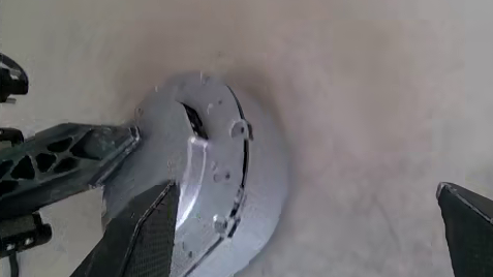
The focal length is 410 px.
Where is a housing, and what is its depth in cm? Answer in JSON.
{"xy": [251, 213], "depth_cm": 16.0}
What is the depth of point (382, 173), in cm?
15.5
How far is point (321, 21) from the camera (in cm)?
19.7
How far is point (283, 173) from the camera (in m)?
0.174
